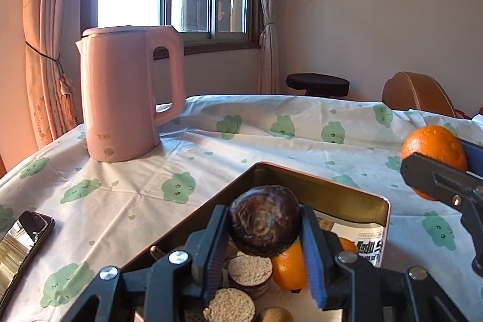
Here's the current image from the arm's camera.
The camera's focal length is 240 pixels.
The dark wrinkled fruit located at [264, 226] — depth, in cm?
Roughly 10.5cm.
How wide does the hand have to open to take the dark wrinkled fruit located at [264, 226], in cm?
About 3.5cm, judging by the image.
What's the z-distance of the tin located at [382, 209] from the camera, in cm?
20.8cm, roughly.
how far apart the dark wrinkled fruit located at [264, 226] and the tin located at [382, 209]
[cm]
Looks like 15.6cm.
